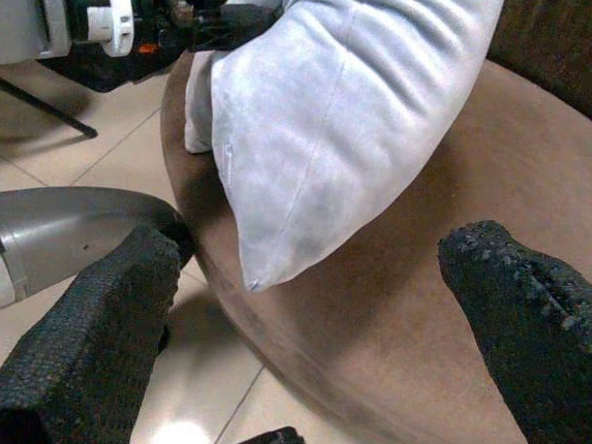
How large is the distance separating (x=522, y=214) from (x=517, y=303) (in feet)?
1.381

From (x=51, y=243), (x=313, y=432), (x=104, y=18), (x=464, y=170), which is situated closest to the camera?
(x=104, y=18)

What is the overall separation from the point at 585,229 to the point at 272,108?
0.391 m

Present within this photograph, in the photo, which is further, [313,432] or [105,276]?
[313,432]

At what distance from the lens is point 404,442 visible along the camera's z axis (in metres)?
0.396

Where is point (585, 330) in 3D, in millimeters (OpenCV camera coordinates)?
(42, 16, 62)

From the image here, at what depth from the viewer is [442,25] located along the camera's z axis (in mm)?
229

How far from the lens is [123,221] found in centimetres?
42.7

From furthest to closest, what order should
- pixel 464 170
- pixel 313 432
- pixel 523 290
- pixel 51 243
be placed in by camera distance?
pixel 313 432 > pixel 464 170 > pixel 51 243 > pixel 523 290

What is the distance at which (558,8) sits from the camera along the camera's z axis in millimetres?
525

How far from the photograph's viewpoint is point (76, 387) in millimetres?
58

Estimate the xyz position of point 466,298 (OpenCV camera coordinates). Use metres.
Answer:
(0.038, 0.017, 0.094)

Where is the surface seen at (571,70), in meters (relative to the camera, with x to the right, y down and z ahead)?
(0.361, -0.198, 0.555)

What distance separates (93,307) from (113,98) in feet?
3.509

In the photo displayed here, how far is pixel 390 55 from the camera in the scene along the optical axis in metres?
0.225

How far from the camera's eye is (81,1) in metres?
0.241

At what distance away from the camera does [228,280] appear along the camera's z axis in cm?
42.4

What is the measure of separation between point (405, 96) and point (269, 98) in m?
0.075

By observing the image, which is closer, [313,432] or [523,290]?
[523,290]

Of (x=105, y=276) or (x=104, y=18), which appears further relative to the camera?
(x=104, y=18)

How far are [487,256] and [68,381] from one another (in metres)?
0.076

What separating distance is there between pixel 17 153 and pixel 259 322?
2.653 feet

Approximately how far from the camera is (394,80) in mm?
227
